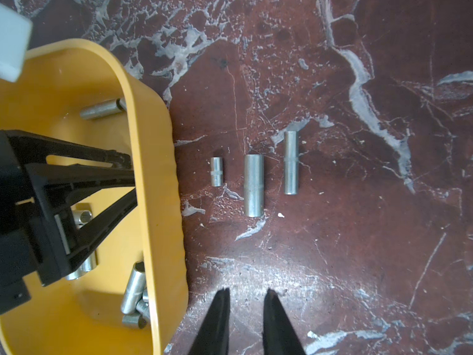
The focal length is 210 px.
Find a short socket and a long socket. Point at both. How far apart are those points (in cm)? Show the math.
Short socket: at (217, 178), depth ≈ 18.6 cm
Long socket: at (254, 160), depth ≈ 17.1 cm
Difference in the image plane ≈ 3.5 cm
Depth difference = 18.6 - 17.1 = 1.5 cm
Distance = √(difference in the image plane² + depth difference²) = √(3.5² + 1.5²) = 3.8 cm
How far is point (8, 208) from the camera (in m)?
0.11
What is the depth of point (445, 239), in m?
0.16
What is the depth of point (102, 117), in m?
0.22
